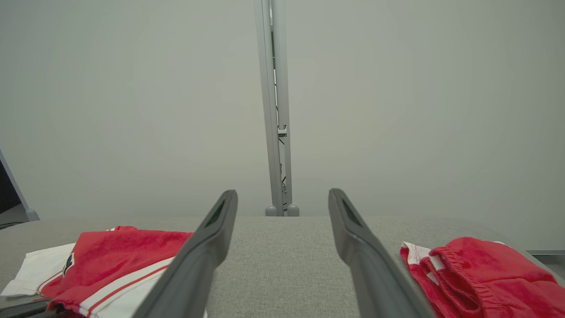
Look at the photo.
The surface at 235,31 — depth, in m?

Around 0.600 meters.

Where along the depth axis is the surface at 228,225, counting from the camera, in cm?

Around 8.6 centimeters.

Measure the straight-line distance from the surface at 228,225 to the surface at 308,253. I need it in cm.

Around 27.1 centimeters.

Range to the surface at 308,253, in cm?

Around 32.5 centimeters.

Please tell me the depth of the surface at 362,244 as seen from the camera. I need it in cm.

Around 7.3 centimeters.

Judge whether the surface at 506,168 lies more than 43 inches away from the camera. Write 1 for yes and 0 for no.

0

